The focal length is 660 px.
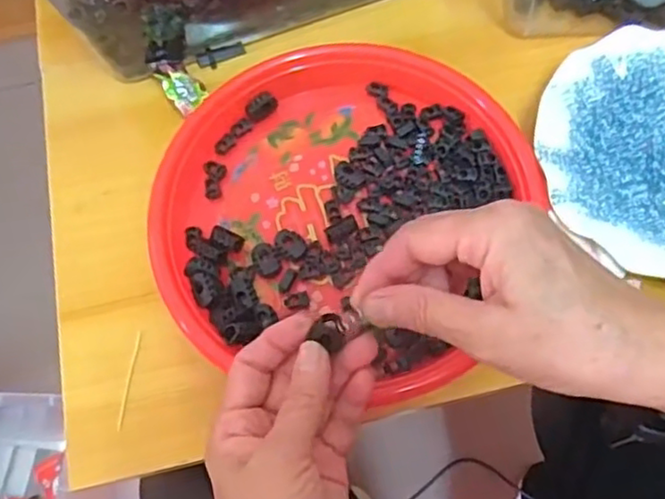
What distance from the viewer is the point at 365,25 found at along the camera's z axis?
53.4 cm

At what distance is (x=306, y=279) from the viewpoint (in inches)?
16.40

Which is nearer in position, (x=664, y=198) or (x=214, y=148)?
(x=664, y=198)

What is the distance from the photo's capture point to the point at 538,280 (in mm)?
256

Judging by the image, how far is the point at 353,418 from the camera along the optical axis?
0.324 m

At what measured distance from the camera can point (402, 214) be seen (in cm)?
42.7

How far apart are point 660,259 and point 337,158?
0.213m

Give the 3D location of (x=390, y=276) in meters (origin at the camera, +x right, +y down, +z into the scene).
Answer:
(0.026, 0.012, 0.299)

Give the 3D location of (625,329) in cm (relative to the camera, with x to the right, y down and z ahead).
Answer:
(11.0, 3.0, 24.7)

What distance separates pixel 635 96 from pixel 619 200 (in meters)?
0.079

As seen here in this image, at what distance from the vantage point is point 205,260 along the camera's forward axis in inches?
16.40

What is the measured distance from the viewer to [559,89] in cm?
43.9

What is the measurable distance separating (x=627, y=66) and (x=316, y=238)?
240 millimetres

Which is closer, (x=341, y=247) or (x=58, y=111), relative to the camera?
(x=341, y=247)

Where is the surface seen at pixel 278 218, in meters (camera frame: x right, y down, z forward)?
(-0.036, -0.020, 0.437)

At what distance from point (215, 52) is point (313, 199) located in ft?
0.470

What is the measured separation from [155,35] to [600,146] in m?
0.313

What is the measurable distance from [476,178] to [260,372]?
7.64 inches

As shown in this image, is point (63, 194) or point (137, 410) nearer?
point (137, 410)

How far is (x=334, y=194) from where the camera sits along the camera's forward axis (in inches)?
17.23

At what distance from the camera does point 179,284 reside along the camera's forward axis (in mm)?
404

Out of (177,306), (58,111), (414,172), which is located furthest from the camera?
(58,111)

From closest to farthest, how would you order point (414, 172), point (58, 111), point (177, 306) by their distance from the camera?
point (177, 306) → point (414, 172) → point (58, 111)
